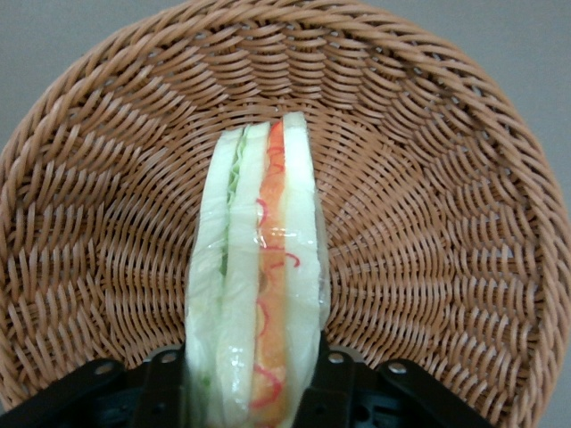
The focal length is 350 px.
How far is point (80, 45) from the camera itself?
0.680 feet

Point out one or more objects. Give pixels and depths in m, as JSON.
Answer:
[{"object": "basket", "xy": [428, 179], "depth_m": 0.205}, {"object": "sandwich", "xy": [259, 293], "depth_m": 0.119}]

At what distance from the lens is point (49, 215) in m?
0.181

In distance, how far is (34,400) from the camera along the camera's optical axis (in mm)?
96

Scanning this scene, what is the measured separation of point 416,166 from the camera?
203 millimetres

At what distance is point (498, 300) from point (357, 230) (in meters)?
0.084

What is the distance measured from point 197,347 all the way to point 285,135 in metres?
0.097

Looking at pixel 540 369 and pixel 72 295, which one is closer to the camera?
pixel 540 369

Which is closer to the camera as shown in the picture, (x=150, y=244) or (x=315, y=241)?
(x=315, y=241)

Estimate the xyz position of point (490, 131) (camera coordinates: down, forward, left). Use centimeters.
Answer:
(-4.0, 15.8, -9.3)

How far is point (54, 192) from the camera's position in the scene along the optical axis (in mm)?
179

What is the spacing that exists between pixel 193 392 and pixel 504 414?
0.540 feet

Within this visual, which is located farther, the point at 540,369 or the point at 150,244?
the point at 150,244

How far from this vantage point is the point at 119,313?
21.2cm

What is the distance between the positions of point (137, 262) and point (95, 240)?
1.16 inches

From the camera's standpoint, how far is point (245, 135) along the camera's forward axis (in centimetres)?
16.1

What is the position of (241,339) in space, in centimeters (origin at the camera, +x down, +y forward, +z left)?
(3.9, 11.2, 1.5)

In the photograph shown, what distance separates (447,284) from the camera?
21.2 cm
